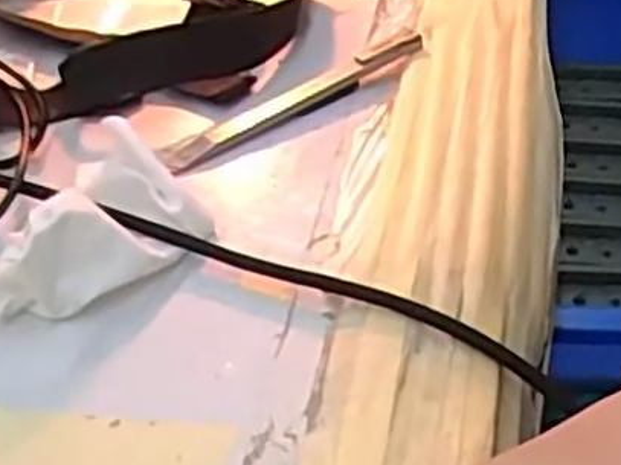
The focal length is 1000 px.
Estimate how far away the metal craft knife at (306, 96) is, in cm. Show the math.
Opposite edges: (165, 165), (422, 44)
Real size across the view: about 11.9 cm
Apparent size = sqrt((422 - 165)^2 + (165 - 44)^2) = 284 px
Depth = focal length * real size / apparent size = 1000 * 11.9 / 284 = 41.9 cm
